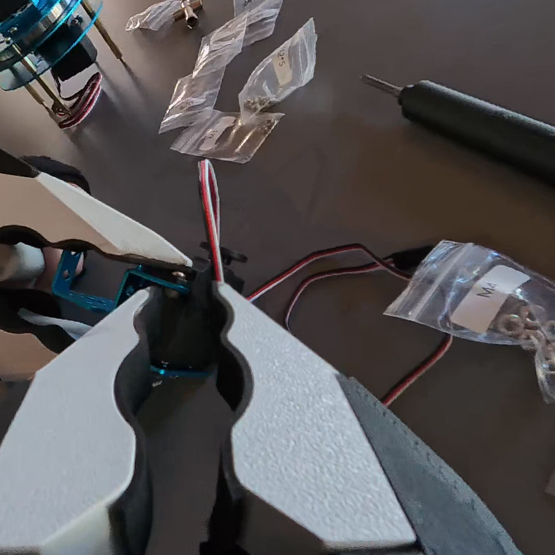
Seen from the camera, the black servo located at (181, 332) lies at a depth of 6 inches.
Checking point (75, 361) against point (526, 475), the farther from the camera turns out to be point (526, 475).
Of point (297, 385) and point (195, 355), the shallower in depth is point (297, 385).
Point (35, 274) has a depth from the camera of 8 inches.
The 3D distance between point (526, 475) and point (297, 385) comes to 3 inches.
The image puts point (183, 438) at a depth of 7 inches.
